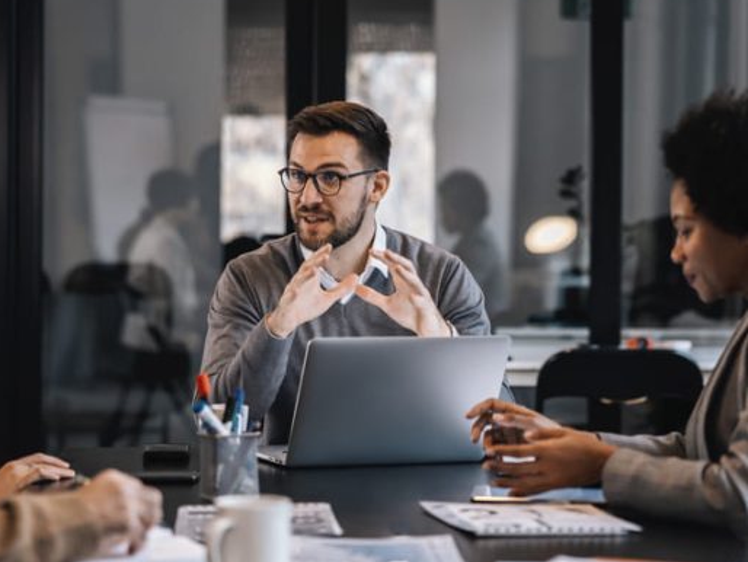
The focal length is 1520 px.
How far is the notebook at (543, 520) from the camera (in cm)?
218.4
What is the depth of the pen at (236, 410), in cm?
240.6
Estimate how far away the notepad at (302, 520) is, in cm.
218.9
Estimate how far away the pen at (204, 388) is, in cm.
242.0
